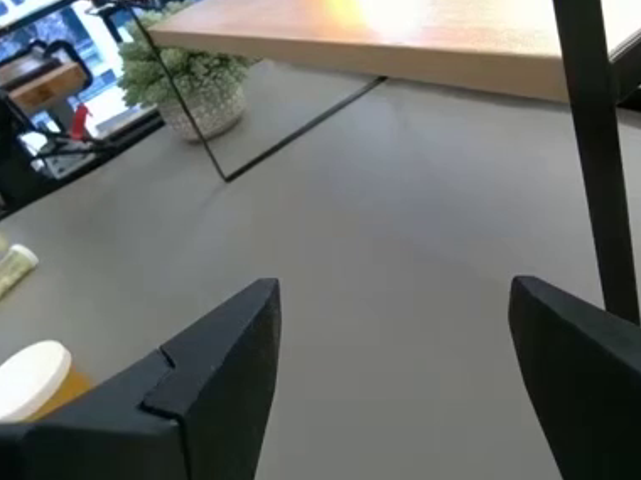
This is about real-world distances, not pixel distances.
need distance the spot at [248, 366] to the spot at [199, 435]
Answer: 1.8 centimeters
need distance the spot at [608, 362] to the spot at [51, 285]
Answer: 50.3 centimeters
need distance the spot at [599, 63] to the spot at [444, 278]
Answer: 19.8 centimeters
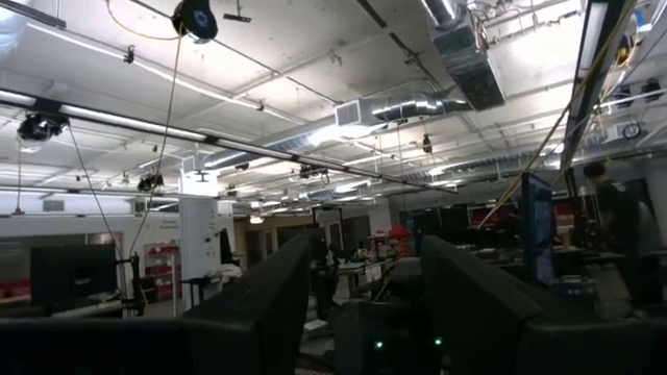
need distance the spot at [254, 353] to the spot at [272, 302]
Answer: 1.1 centimeters
need distance the spot at [421, 194] to the spot at [619, 18]
Answer: 399.1 centimeters
need distance the spot at [286, 186] to the spot at [41, 84]
Answer: 313.0 centimeters
